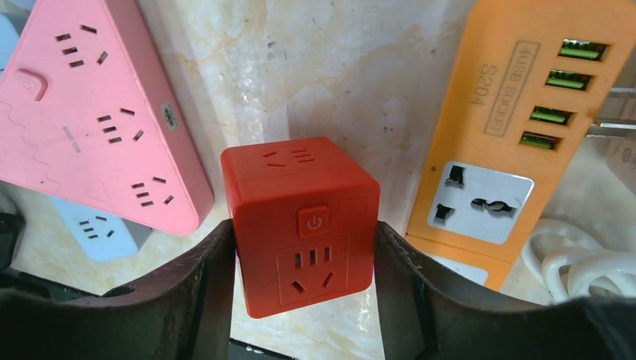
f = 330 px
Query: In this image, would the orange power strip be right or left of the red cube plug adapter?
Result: right
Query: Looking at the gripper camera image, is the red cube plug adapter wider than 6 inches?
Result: No.
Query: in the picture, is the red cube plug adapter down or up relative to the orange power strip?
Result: down
